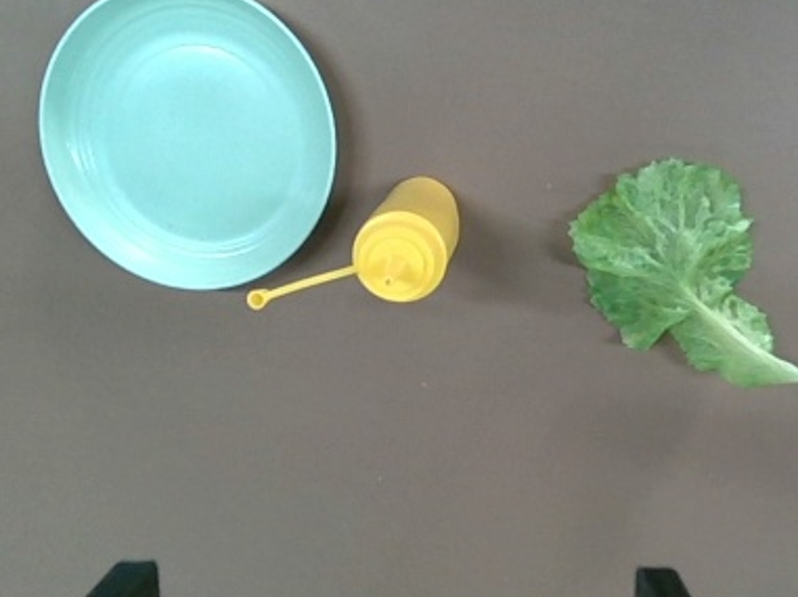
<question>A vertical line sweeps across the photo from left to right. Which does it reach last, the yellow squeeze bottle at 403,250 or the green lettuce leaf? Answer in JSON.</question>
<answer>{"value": "the green lettuce leaf"}</answer>
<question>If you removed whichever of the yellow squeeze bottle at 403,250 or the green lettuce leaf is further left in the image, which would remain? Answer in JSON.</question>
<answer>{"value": "the green lettuce leaf"}</answer>
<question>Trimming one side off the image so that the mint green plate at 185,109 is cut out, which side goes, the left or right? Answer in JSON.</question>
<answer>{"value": "left"}</answer>
